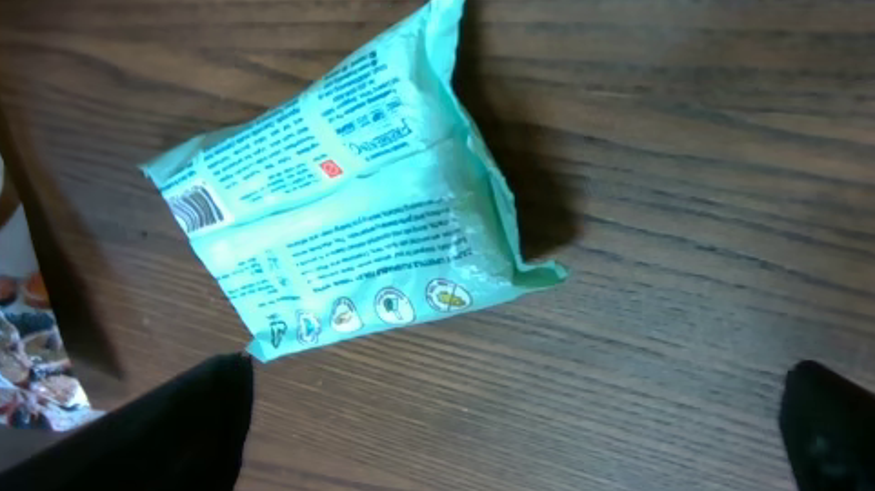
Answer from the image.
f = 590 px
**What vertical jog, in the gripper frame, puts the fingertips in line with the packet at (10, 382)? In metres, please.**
down 0.107m

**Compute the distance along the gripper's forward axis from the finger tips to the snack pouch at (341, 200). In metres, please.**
0.069m

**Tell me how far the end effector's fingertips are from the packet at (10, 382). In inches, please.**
10.2in

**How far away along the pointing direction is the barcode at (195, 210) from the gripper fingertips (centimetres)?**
8.6cm

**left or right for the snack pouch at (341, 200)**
left

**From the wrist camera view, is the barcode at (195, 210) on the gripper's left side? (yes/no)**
yes

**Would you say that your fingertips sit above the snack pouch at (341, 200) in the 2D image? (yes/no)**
no

